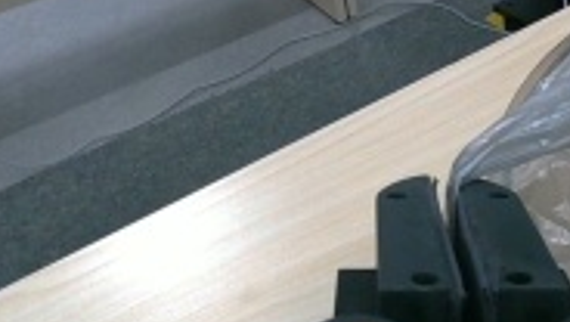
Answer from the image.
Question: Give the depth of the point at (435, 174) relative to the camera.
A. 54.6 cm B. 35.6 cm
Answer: B

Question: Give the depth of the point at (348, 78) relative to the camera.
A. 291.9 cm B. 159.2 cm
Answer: B

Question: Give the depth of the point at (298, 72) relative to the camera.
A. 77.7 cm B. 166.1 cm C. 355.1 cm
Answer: B

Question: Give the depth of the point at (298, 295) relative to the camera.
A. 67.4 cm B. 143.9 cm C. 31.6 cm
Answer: C

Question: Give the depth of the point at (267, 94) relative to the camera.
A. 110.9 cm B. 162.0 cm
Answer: B

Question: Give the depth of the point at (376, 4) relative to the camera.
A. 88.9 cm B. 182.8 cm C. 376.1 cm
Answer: B

